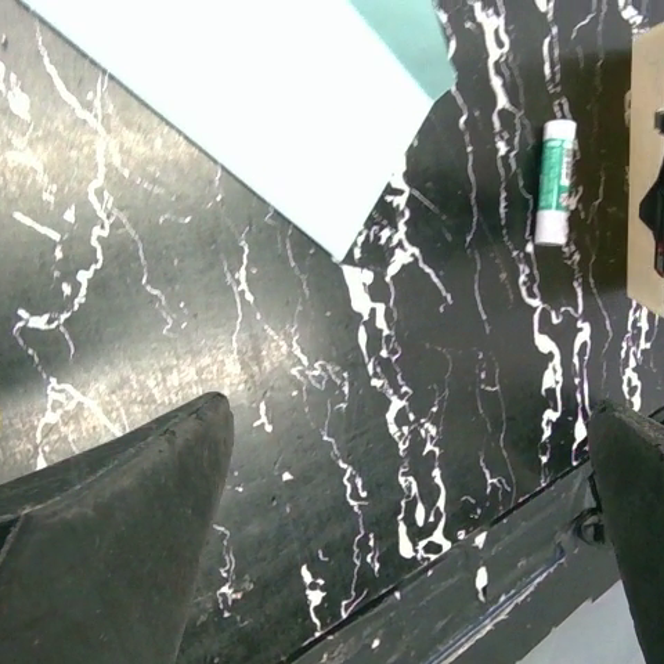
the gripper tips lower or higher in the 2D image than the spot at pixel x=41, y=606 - higher
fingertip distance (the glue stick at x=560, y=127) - 31 centimetres
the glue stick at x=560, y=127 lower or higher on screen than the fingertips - higher
